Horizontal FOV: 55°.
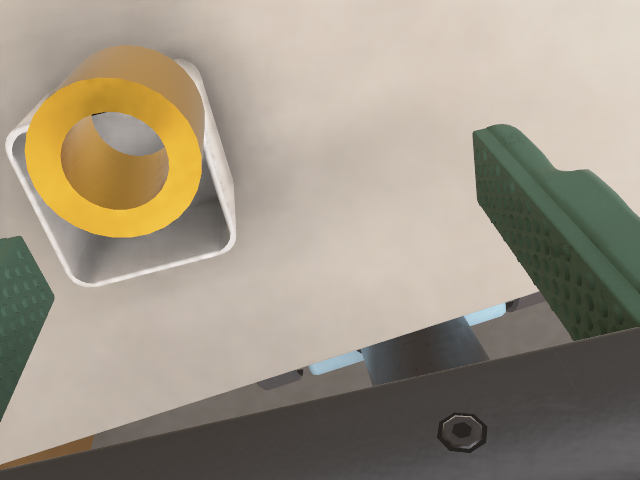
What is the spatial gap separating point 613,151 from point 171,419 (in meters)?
1.351

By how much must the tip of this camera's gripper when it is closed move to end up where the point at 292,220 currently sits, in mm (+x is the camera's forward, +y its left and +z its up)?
(179, -1, 5)

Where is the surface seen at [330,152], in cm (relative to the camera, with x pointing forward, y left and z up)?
(31.5, -0.5, 4.5)

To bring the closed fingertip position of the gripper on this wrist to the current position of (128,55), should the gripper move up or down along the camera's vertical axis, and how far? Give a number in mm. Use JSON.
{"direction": "up", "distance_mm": 56}

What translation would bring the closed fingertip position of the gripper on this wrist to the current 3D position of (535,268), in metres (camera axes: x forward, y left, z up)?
(-0.032, -0.058, -0.011)

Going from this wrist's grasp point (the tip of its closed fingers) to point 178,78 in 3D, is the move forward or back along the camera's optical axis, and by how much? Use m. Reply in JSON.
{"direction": "forward", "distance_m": 0.057}

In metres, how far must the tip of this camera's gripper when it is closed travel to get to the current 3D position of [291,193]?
0.172

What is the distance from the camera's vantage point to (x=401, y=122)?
12.33 inches

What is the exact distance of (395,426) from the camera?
0.200ft

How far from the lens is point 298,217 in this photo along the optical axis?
33.0cm

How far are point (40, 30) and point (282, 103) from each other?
0.112 metres

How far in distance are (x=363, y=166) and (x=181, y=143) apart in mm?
150

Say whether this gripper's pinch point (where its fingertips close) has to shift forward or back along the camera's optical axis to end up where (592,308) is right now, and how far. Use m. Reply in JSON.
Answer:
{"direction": "back", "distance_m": 0.054}

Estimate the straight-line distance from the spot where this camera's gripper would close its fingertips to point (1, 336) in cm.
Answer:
6.2

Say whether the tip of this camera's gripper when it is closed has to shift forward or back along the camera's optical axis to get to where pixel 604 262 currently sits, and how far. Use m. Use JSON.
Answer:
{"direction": "back", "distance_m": 0.056}

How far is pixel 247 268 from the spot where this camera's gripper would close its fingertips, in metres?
0.191

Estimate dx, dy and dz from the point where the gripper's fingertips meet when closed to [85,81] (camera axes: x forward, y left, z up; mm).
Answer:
(23, 51, 40)

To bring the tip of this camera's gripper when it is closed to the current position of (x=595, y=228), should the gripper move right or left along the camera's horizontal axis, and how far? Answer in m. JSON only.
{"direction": "right", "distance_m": 0.062}

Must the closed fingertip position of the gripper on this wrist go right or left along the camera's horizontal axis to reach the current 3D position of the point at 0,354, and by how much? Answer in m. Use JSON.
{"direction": "left", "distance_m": 0.050}

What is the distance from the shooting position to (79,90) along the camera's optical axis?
17.6 cm
